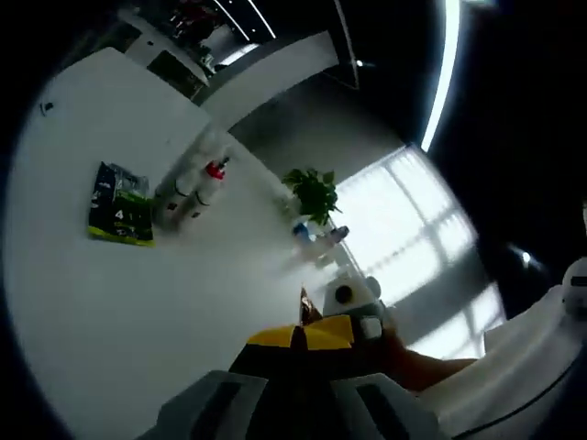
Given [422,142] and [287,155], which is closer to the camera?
[422,142]

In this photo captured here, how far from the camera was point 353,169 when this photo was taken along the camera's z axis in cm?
243.5

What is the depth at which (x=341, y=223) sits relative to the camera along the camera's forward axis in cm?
241.8

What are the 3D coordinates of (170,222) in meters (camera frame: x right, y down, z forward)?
(-0.232, -0.030, 0.287)

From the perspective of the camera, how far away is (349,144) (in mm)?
2477

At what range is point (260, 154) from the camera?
283.9 cm

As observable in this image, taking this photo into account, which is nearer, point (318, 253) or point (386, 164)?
point (318, 253)

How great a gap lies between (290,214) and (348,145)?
1.96 meters

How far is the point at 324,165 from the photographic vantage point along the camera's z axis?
2.55 metres

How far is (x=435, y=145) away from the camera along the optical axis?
6.860 feet

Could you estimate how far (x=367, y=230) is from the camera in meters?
2.31

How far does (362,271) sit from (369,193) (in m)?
1.00

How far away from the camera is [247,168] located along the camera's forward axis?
3.177 ft

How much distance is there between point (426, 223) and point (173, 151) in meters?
2.57

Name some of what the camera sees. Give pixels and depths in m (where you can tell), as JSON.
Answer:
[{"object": "white bottle", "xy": [180, 189], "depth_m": 0.242}, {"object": "gold foil sachet", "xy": [307, 307]}, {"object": "red-capped bottle", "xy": [207, 182], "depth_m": 0.282}, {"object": "potted plant", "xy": [314, 191], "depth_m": 1.100}, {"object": "white table", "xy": [110, 312]}]

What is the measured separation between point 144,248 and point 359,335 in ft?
0.99

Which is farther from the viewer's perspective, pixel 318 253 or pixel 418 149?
pixel 418 149

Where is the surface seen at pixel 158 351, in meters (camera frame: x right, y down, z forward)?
(-0.173, 0.136, 0.157)
